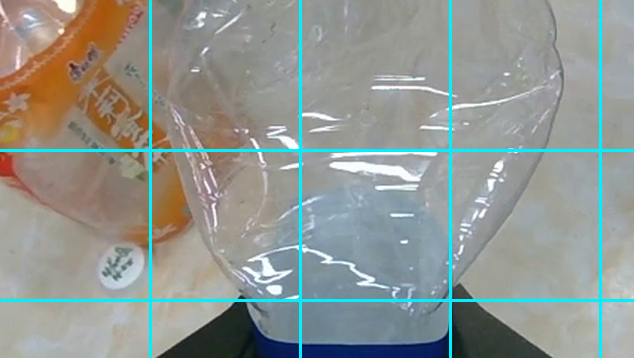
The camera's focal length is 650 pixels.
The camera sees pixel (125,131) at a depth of 32.1 cm.
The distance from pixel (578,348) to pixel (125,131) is 23.6 cm.
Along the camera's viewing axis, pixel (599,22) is 35.9 cm out.
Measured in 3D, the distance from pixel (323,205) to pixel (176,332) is 27.7 cm.
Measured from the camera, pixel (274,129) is 9.3 cm away.
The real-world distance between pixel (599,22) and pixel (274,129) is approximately 32.5 cm.
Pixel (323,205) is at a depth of 9.1 cm.
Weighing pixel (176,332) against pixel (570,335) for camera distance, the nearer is pixel (570,335).
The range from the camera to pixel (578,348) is 28.2 cm.
